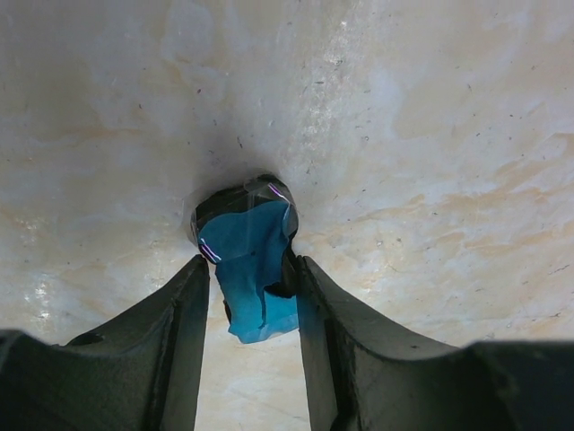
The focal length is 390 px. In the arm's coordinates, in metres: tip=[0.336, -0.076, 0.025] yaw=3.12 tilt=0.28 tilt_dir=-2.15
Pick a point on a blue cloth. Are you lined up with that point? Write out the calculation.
Blue cloth: pixel (244, 237)
Spot straight below the gripper: (252, 265)
Gap right in the image ≈ -0.004 m
Gap up in the image ≈ 0.022 m
Image right, in the arm's axes = (cos(yaw), sin(yaw)) = (cos(3.12), sin(3.12)) = (-1.000, 0.022)
Image up, in the arm's axes = (-sin(yaw), cos(yaw)) = (-0.022, -1.000)
Move = gap right * image right + gap up * image up = -0.004 * (-1.000, 0.022) + 0.022 * (-0.022, -1.000) = (0.004, -0.022) m
New position = tip + move = (0.336, -0.076) + (0.004, -0.022) = (0.340, -0.098) m
Length of the move = sqrt(0.004^2 + (-0.022)^2) = 0.022 m
Lined up (within 0.02 m)? 0.022 >= 0.02, so no
